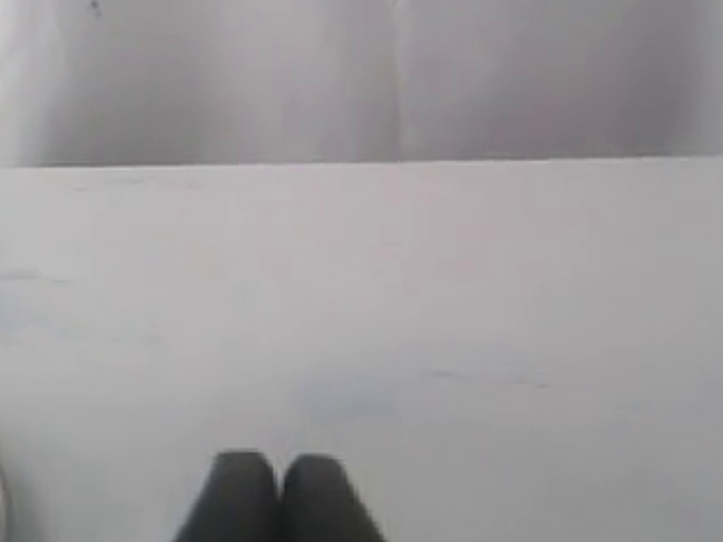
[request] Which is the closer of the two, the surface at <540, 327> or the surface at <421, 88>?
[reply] the surface at <540, 327>
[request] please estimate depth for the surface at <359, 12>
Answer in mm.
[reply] 725 millimeters
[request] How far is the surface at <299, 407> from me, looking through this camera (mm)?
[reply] 477 millimeters
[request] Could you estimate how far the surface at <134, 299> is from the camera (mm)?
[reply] 564 millimeters
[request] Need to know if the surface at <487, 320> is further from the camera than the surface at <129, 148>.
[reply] nope
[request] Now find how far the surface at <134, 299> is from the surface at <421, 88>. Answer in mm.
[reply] 274 millimeters
